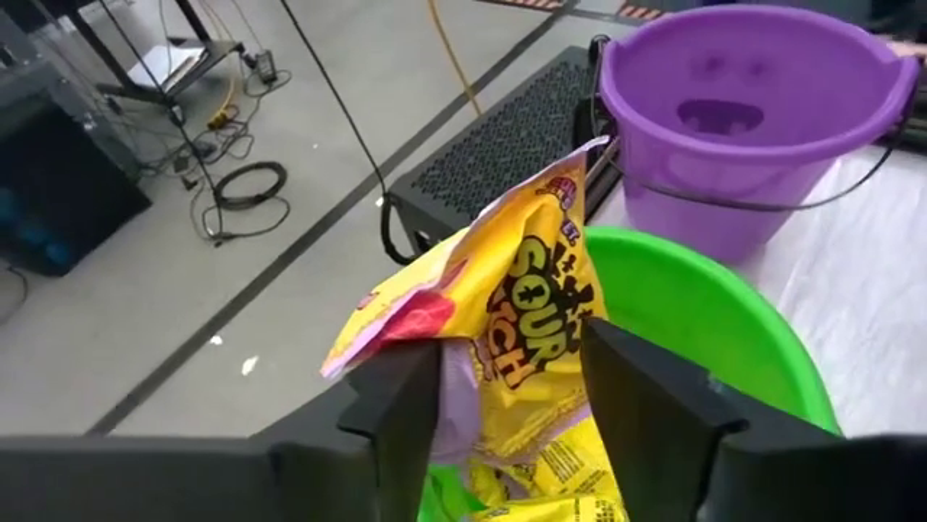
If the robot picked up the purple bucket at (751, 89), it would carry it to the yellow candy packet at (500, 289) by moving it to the left in the frame.
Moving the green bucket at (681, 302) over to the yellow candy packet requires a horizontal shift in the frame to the left.
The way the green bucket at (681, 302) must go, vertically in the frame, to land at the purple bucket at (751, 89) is up.
